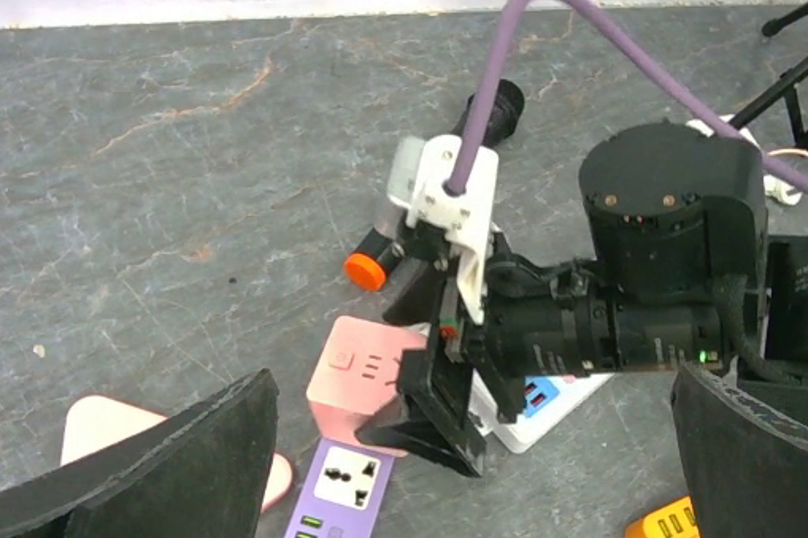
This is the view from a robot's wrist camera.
Which way in the image should the pink cube power socket be dragged so it ends up nearer the white power strip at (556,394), right or left?
Answer: Right
In this photo, which edge of the white power strip faces toward the pink cube power socket: right or left?
Answer: Left
